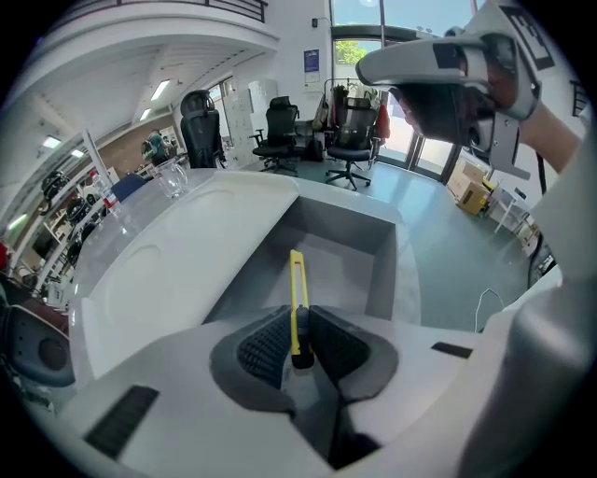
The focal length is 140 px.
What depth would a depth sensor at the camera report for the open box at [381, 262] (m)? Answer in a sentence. The distance between the lens and the open box at [381, 262] is 0.130 m.
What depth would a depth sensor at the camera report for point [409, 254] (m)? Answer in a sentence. The distance between the lens and point [409, 254] is 0.103 m.
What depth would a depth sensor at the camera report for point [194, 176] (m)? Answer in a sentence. The distance between the lens and point [194, 176] is 0.435 m.
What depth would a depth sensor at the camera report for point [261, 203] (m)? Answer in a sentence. The distance between the lens and point [261, 203] is 0.131 m.
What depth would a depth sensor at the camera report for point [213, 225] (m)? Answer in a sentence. The distance between the lens and point [213, 225] is 0.113 m.
